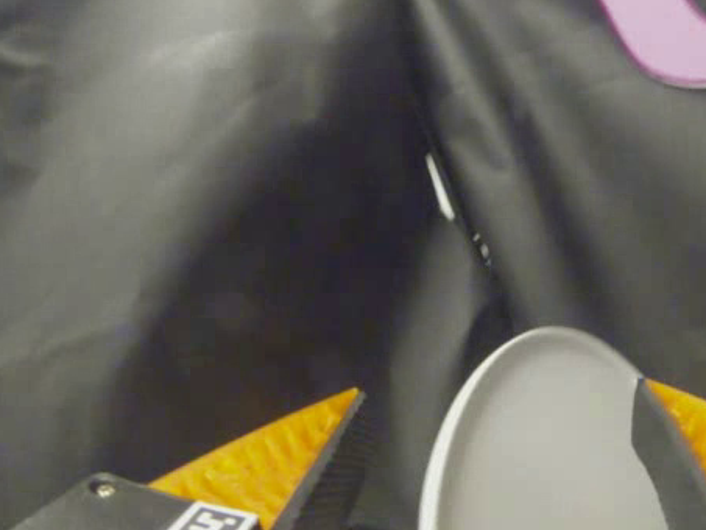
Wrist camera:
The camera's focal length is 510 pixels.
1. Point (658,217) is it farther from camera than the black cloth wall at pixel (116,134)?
Yes.
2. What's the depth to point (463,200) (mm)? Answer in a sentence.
Point (463,200) is at a depth of 658 mm.
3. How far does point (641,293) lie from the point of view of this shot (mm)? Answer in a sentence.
The estimated depth of point (641,293) from the camera is 580 mm.
